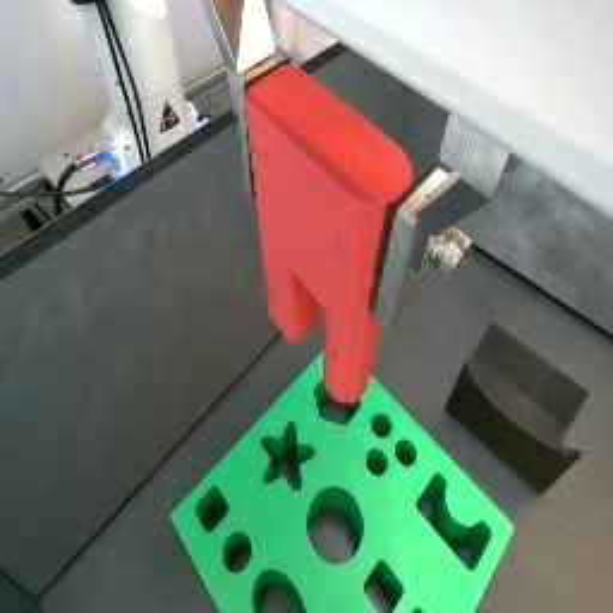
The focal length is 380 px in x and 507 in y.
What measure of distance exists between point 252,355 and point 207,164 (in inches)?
7.43

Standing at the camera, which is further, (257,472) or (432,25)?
(257,472)

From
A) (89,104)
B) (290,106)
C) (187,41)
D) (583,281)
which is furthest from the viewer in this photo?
(187,41)

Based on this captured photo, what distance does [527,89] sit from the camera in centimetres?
6.2

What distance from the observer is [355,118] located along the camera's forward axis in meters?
0.127

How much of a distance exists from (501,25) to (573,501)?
0.471 metres

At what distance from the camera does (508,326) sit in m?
0.522

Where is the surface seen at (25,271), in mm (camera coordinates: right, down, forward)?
(-264, -27, 357)

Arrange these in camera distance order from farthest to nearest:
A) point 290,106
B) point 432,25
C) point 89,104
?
point 89,104, point 290,106, point 432,25

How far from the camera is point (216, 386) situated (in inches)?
18.14

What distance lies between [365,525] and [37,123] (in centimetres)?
86.0

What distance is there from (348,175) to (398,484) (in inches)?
12.06

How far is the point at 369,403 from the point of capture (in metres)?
0.409

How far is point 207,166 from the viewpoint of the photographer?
0.460 meters

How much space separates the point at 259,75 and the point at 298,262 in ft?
0.182

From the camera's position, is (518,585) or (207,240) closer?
(518,585)

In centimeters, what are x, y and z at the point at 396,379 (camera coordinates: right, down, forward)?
(12.4, 6.8, 48.2)

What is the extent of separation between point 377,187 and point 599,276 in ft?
1.830

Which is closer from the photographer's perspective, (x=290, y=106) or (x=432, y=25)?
(x=432, y=25)

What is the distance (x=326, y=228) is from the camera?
128mm

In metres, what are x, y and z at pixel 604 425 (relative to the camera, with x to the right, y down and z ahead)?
(0.368, 0.105, 0.447)

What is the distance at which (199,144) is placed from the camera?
457mm

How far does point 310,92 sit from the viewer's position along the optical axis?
0.135m
